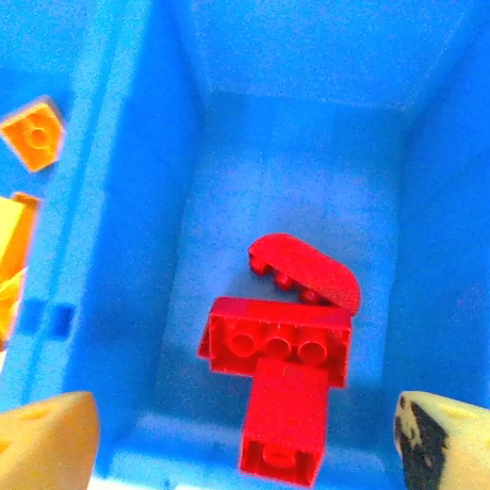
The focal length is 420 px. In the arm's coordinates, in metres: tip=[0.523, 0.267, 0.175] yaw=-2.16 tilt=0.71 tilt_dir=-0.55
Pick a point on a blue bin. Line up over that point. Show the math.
Blue bin: at (101, 213)
Spot straight below the gripper: (253, 392)
Gap right in the picture ~ -0.050 m
Gap up in the picture ~ 0.062 m
Picture right, in the arm's axes = (cos(yaw), sin(yaw)) = (cos(-2.16), sin(-2.16)) = (-0.556, -0.831)
Picture up, in the arm's axes = (-sin(yaw), cos(yaw)) = (0.831, -0.556)
Move = gap right * picture right + gap up * picture up = -0.050 * (-0.556, -0.831) + 0.062 * (0.831, -0.556) = (0.079, 0.007) m
Target = tip + move = (0.523, 0.267) + (0.079, 0.007) = (0.602, 0.274) m
Distance to move = sqrt(0.079**2 + 0.007**2) = 0.079 m
Lined up before moving (within 0.02 m)? 0.079 >= 0.02, so no
